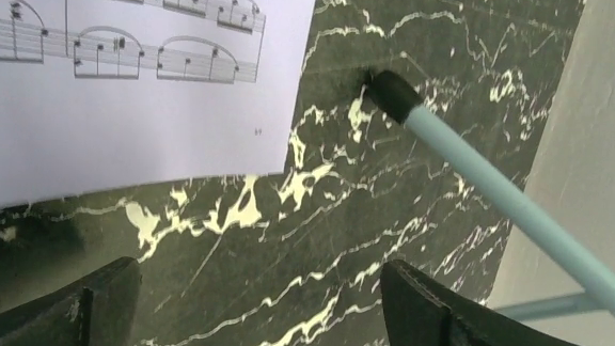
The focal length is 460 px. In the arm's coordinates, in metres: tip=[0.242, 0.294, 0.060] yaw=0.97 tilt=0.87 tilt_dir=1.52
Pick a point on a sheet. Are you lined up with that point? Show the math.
Sheet: pixel (47, 75)
Where the gripper would land if lowered vertically: (173, 221)
Error right in the picture ≈ -0.036 m
Error up in the picture ≈ 0.059 m
Picture right, in the arm's axes = (cos(yaw), sin(yaw)) = (cos(0.97), sin(0.97)) = (0.565, 0.825)
Picture up, in the arm's axes = (-sin(yaw), cos(yaw)) = (-0.825, 0.565)
Move = error right · picture right + error up · picture up = -0.036 · (0.565, 0.825) + 0.059 · (-0.825, 0.565) = (-0.069, 0.004) m
Target = tip + move = (0.242, 0.294) + (-0.069, 0.004) = (0.173, 0.298) m
Length of the move = √((-0.069)² + 0.004²) = 0.069 m
Lined up (within 0.02 m)? 0.069 ≥ 0.02, so no
